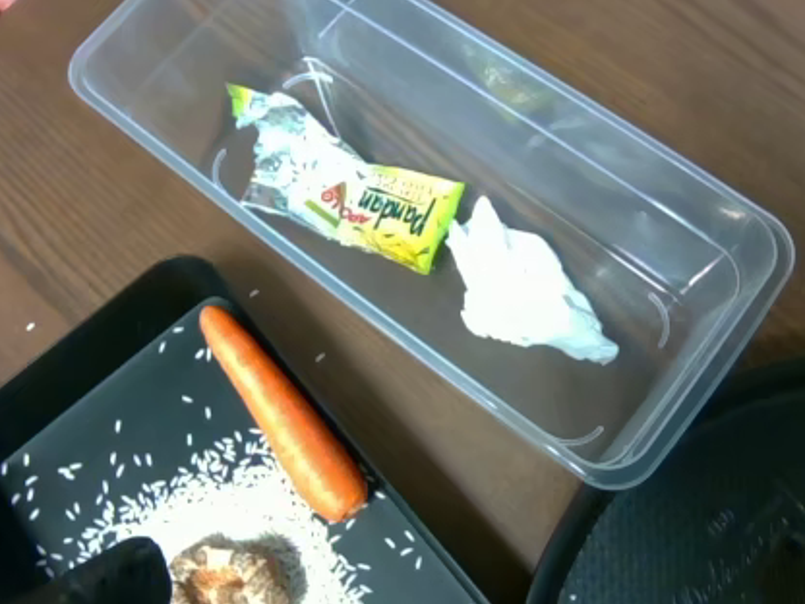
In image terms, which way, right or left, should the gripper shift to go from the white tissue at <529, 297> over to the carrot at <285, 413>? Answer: left
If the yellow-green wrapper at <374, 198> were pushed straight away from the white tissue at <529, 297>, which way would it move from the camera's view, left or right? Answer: left
